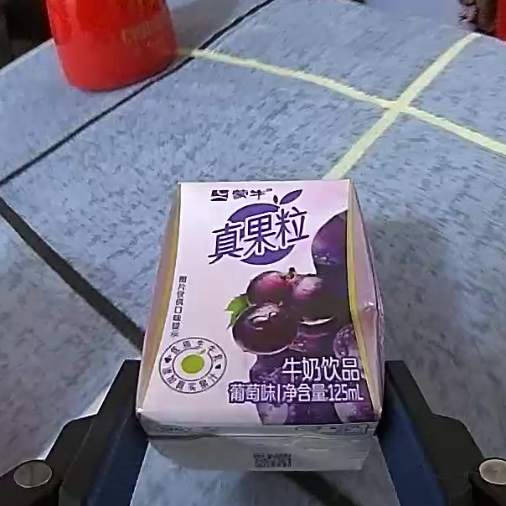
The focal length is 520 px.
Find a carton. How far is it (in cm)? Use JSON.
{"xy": [265, 349], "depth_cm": 10.7}
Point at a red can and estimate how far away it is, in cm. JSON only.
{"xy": [111, 24], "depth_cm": 29.0}
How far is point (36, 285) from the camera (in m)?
0.206
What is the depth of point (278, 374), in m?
0.103
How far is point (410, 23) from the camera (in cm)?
31.5
